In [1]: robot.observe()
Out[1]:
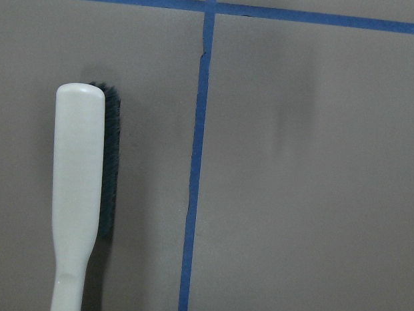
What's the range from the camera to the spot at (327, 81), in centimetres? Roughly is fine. 30
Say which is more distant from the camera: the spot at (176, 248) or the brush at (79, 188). spot at (176, 248)
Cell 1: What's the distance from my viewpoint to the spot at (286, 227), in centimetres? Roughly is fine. 32
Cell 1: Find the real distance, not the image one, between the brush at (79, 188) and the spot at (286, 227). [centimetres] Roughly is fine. 20
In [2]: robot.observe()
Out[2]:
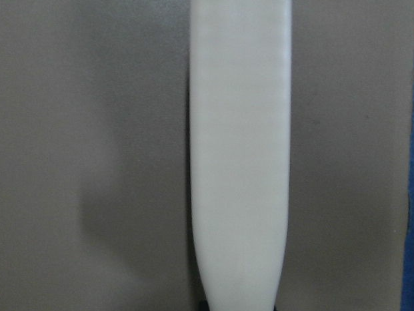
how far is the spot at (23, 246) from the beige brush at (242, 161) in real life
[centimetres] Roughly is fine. 13
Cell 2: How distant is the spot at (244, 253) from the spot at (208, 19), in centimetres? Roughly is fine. 10
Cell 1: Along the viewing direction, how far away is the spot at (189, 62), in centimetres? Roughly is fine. 30
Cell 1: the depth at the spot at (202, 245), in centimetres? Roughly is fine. 32
